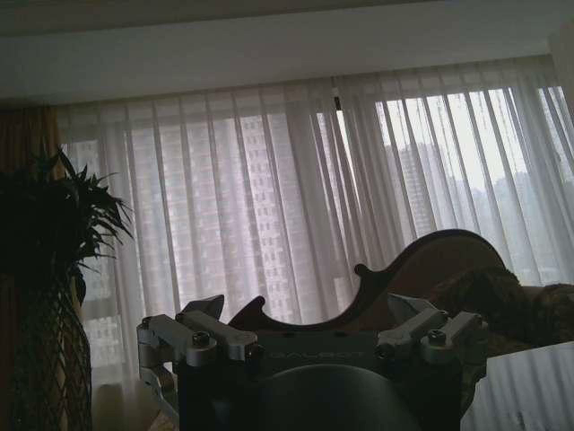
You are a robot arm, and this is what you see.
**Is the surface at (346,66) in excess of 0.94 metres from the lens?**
yes

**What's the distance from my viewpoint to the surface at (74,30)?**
roughly 1.59 metres

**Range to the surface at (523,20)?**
roughly 2.05 metres

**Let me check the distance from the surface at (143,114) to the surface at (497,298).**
roughly 2.40 metres

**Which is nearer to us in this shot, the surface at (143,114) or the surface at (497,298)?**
the surface at (497,298)

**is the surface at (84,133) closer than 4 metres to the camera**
yes

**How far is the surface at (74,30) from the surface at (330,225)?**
roughly 1.78 metres

